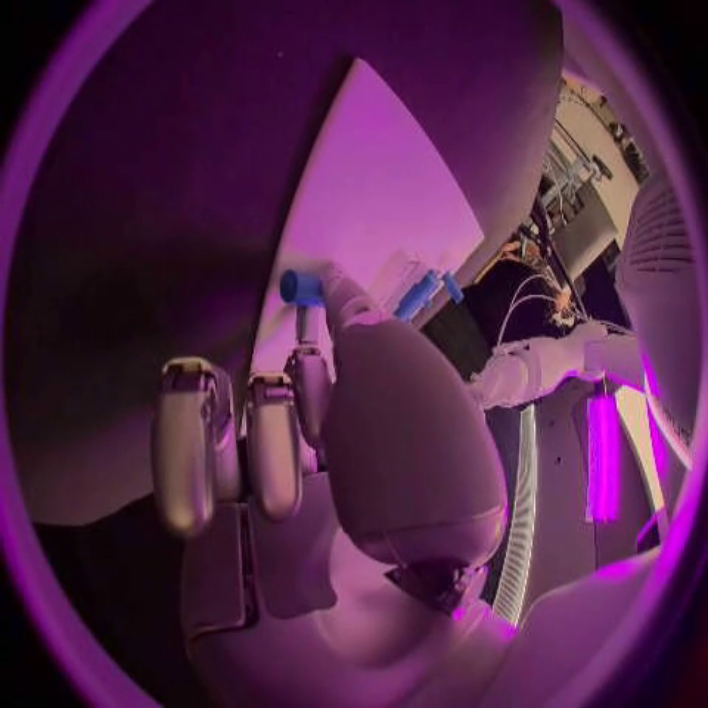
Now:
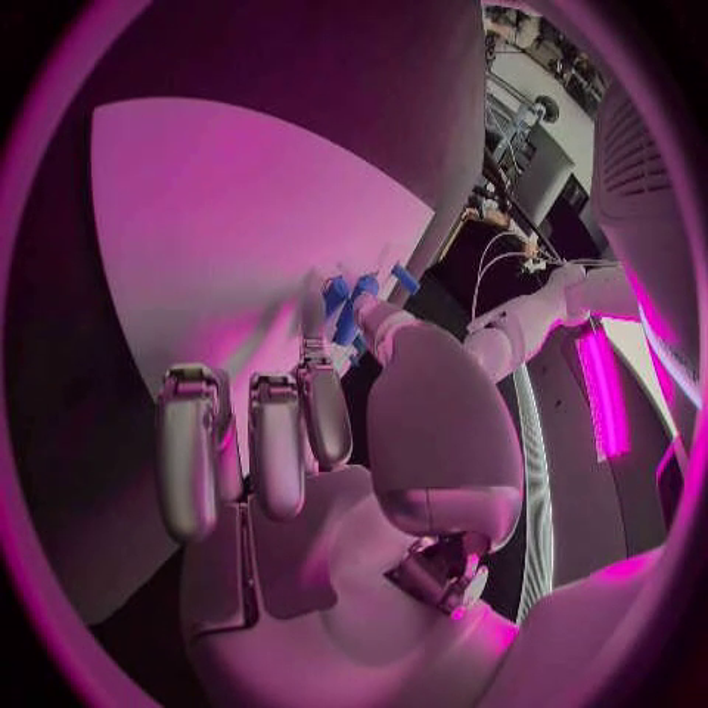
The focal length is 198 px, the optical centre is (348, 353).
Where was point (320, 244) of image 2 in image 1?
[413, 233]
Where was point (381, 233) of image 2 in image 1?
[447, 241]
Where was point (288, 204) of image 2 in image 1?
[410, 197]
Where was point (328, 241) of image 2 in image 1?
[417, 233]
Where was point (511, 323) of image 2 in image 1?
[532, 358]
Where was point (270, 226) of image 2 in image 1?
[396, 207]
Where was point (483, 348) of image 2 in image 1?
[503, 372]
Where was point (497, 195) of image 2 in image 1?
[540, 239]
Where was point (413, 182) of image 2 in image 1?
[479, 208]
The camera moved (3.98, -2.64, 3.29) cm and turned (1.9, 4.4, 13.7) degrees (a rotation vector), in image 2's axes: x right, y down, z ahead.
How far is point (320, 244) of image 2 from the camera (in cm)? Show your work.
Match in image 1: (413, 233)
Lens distortion: too large to triangulate
Depth by eye ≈ 11.8 cm
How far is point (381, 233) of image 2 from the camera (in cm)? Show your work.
Match in image 1: (447, 241)
Lens distortion: too large to triangulate
Depth by eye ≈ 17.6 cm
